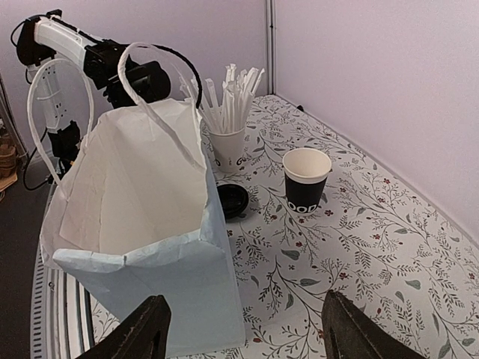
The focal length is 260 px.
### In the direction the gripper is pointing, how far off is the black lid? Reply in plain English.
394 mm forward.

### how much distance between gripper fingers and the bag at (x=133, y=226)
Reply in plain English.
Roughly 274 mm.

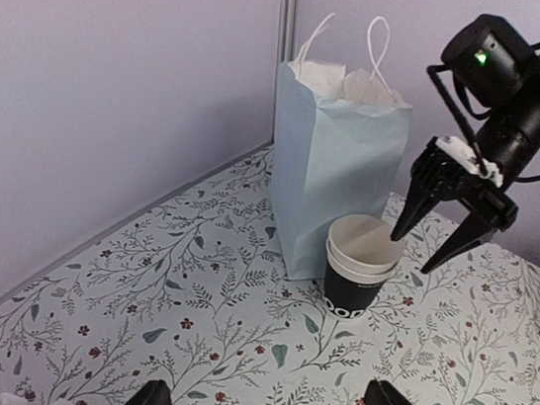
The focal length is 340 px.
### In the direction the gripper is pointing, how far off is the inner cup at (x=361, y=243)? Reply in plain English.
308 mm forward.

### how much distance between gripper fingers and the pale blue bag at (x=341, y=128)
Reply in plain English.
Roughly 303 mm.

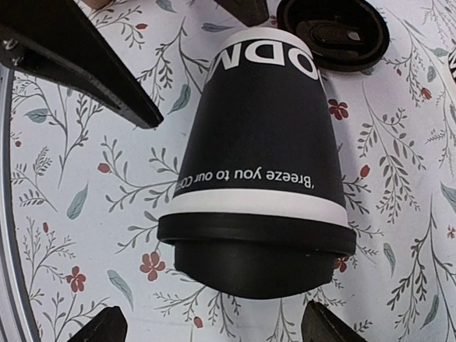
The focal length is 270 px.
### In the direction the gripper is pointing, how far off is the black lid at (x=344, y=33)? Reply in plain English.
147 mm forward.

### how much distance between gripper fingers and the black cup at (x=256, y=227)
Reply in plain English.
Roughly 44 mm.

